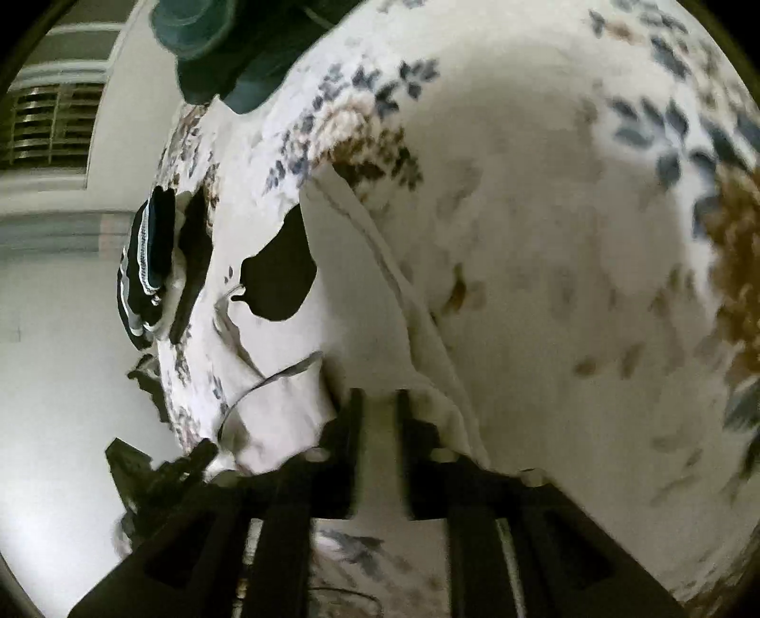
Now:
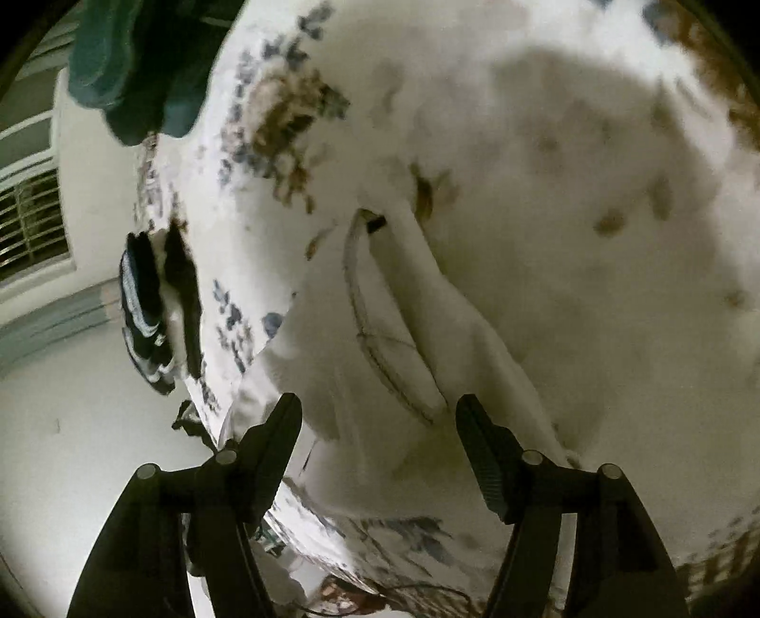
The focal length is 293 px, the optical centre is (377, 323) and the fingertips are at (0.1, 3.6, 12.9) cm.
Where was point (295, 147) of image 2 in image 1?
[357, 190]
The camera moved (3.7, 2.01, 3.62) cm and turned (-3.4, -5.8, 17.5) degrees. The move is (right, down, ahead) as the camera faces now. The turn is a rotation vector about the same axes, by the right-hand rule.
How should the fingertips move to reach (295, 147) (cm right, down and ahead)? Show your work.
In image 1: (357, 190)
Lens distortion: too large to triangulate
Depth ≈ 20.5 cm
Right of the camera ≈ -6.8 cm
Down from the camera ≈ -14.7 cm
From the fingertips = (right, down, depth) - fingertips = (-6.8, -14.7, 20.5) - (0.1, 3.6, 12.9) = (-6.9, -18.3, 7.6) cm
Is that point where the fingertips would close? no
